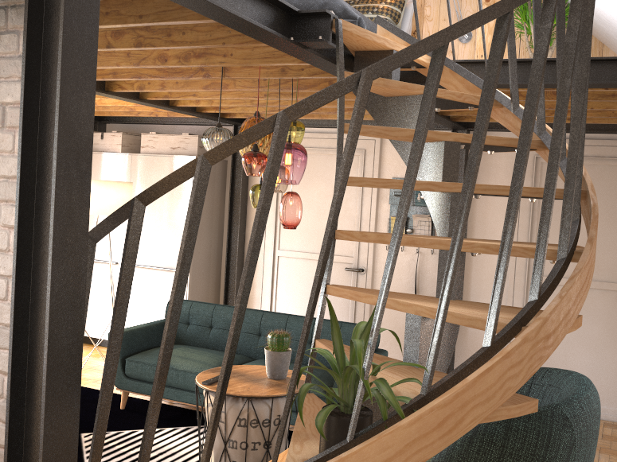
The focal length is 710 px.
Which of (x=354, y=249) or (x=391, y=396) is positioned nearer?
(x=391, y=396)

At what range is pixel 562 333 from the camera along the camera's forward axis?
7.33 feet

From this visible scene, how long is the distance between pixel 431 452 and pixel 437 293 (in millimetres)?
861

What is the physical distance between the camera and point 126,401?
5.57 metres

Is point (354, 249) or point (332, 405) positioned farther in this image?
point (354, 249)

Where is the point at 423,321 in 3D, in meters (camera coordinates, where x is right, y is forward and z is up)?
(0.41, 2.53, -0.33)

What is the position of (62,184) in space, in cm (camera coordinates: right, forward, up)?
(-65, 188, 12)

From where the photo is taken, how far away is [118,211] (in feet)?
6.95

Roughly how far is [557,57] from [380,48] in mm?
839

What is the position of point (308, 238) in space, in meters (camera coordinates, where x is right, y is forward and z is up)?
(0.00, 6.88, -0.07)

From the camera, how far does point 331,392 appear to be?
2.07 metres

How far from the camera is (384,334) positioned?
21.6 feet

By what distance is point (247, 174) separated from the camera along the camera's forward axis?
4046 millimetres

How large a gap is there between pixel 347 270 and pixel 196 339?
1658mm

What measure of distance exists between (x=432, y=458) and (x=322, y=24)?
203 cm

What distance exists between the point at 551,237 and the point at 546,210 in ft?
12.7

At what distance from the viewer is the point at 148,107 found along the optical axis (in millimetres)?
6555

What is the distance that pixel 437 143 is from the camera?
10.4 ft

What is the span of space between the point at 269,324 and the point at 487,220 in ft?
7.09

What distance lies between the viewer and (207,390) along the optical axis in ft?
12.8

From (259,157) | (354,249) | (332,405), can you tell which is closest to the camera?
(332,405)

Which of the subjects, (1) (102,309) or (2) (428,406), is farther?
(1) (102,309)

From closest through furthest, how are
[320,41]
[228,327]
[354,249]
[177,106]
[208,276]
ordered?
[320,41] < [228,327] < [177,106] < [354,249] < [208,276]
